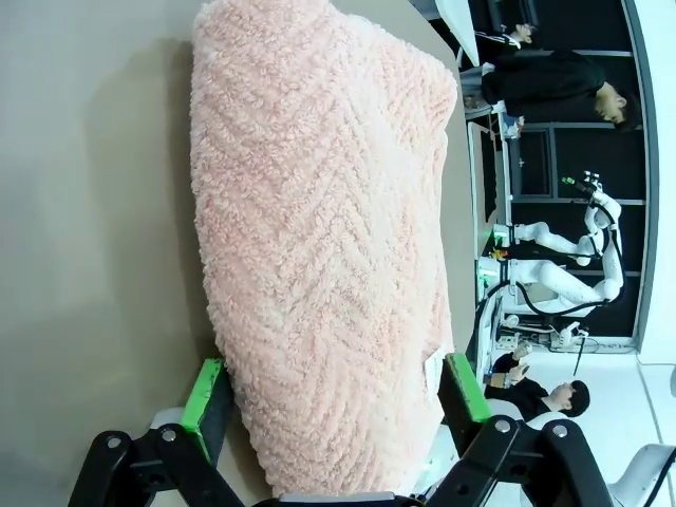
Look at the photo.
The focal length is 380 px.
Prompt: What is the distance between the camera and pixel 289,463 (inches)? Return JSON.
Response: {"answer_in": 5.4}

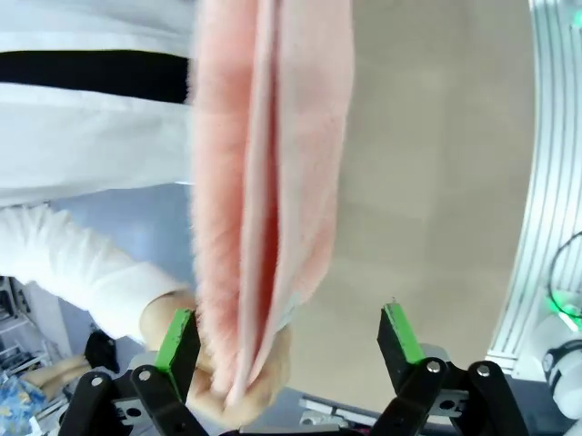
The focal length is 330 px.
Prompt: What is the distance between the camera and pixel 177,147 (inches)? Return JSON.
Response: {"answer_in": 23.2}

